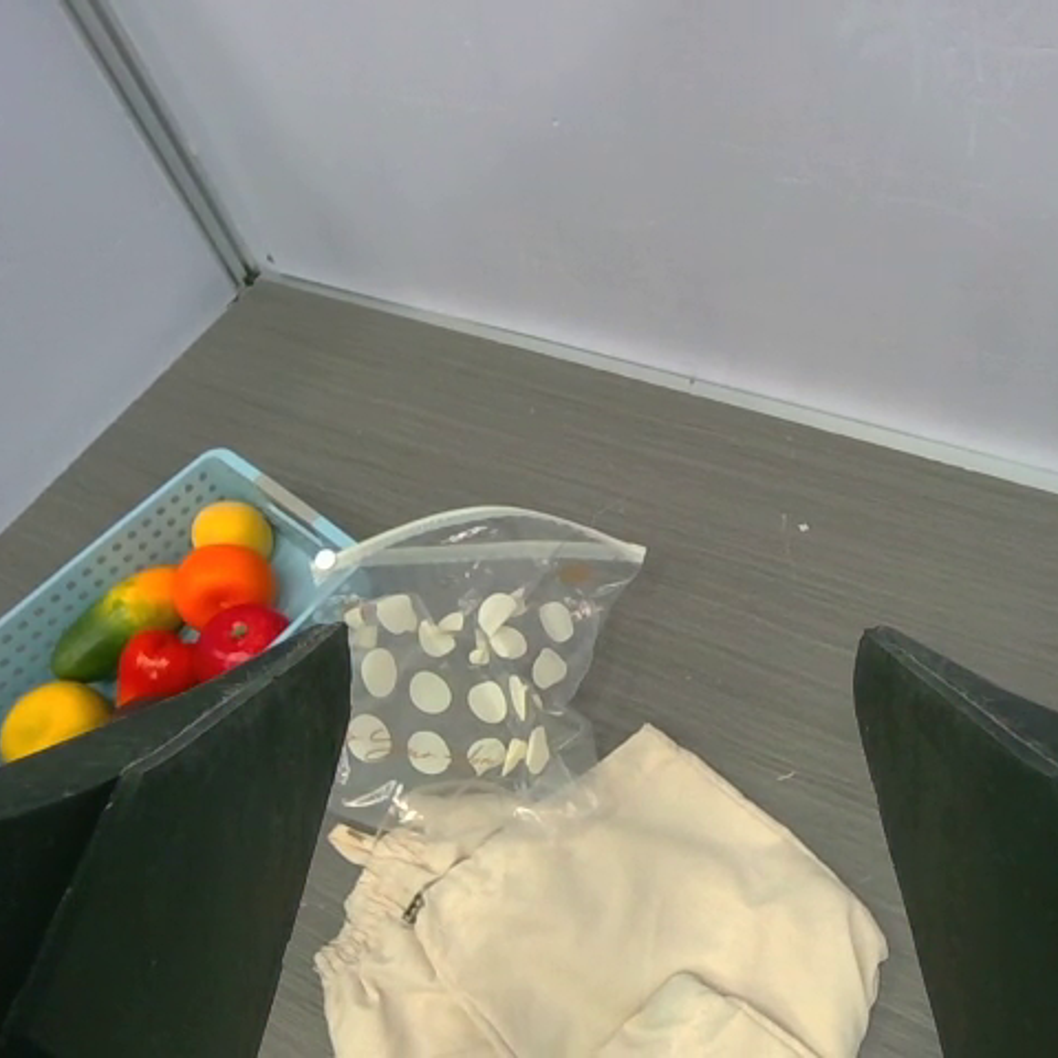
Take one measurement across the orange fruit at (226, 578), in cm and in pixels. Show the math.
Physical size ≈ 7.5 cm
Opposite edges: (174, 596), (268, 564)
Size in pixels = sqrt((268 - 174)^2 + (596 - 564)^2) = 99 px
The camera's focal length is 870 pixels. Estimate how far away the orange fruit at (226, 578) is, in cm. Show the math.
Depth = focal length * physical size / size in pixels = 870 * 7.5 / 99 = 65.9 cm
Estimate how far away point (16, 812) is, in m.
0.07
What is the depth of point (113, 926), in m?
0.08
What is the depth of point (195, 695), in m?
0.11
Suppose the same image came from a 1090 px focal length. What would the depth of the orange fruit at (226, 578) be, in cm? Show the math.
Depth = focal length * physical size / size in pixels = 1090 * 7.5 / 99 = 82.6 cm
